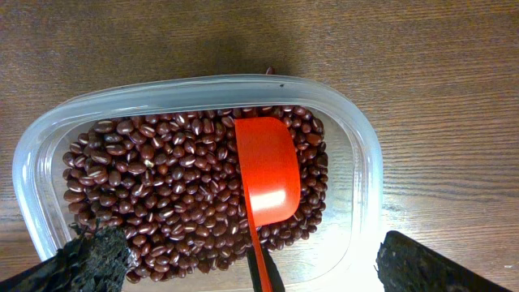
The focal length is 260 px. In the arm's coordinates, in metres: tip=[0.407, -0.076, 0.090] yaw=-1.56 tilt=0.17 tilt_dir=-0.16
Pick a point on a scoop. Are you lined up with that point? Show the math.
Scoop: pixel (268, 157)
Where the gripper would land: (255, 201)
Error right in the image ≈ 0.006 m
Error up in the image ≈ 0.020 m
Image right, in the arm's axes = (cos(yaw), sin(yaw)) = (cos(-1.56), sin(-1.56)) = (0.011, -1.000)
Image up, in the arm's axes = (-sin(yaw), cos(yaw)) = (1.000, 0.011)
Move = error right × image right + error up × image up = 0.006 × (0.011, -1.000) + 0.020 × (1.000, 0.011) = (0.020, -0.006) m
Goal = tip + move = (0.407, -0.076) + (0.020, -0.006) = (0.427, -0.082) m
Length of the move = √(0.020² + (-0.006)²) = 0.021 m
Lined up (within 0.02 m)? 0.021 ≥ 0.02, so no
